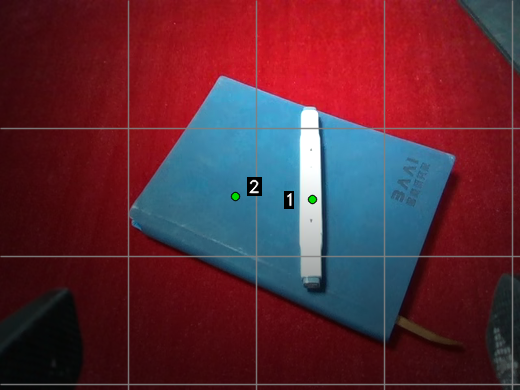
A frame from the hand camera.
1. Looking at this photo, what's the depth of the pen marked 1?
0.345 meters
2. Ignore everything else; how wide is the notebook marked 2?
0.241 meters
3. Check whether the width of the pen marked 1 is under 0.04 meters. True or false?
true
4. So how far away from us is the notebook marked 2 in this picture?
0.363 meters
